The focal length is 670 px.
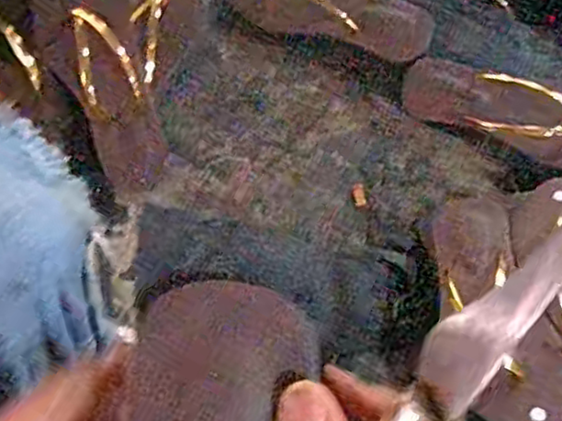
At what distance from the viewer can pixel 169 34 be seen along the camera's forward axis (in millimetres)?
796

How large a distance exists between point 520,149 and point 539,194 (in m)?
0.06

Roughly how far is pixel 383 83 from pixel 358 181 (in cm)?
12.9

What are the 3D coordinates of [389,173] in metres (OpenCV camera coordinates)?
(0.120, -0.040, 0.736)

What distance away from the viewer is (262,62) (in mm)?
800

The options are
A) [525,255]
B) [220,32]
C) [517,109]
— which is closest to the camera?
[525,255]

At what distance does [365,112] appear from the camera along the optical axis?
30.30 inches

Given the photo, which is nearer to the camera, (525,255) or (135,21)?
(525,255)

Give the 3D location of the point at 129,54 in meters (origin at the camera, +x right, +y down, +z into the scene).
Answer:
(-0.173, -0.178, 0.774)

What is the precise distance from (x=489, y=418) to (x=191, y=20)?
1.805 feet

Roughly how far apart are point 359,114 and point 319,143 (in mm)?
59

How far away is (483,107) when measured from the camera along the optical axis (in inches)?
29.44

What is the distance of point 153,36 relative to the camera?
790mm

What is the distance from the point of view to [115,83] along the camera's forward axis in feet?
2.48

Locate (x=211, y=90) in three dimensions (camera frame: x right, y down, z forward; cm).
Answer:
(-8.0, -14.0, 78.3)

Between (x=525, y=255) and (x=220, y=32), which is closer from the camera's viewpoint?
(x=525, y=255)

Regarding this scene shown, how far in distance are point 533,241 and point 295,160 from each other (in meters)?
0.27

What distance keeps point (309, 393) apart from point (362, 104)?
0.57 meters

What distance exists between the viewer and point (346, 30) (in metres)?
0.81

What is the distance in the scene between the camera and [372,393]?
260 millimetres

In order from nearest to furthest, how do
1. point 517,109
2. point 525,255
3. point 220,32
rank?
point 525,255
point 517,109
point 220,32

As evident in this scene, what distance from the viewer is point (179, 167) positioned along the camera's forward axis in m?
0.74
